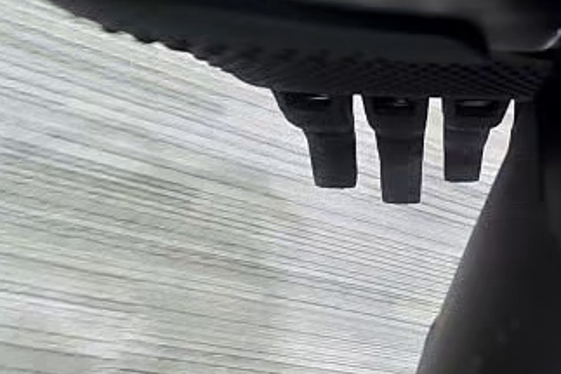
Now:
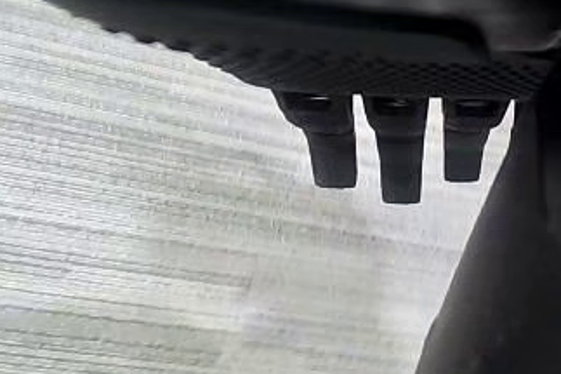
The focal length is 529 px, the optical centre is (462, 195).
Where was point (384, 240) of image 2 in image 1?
[278, 272]
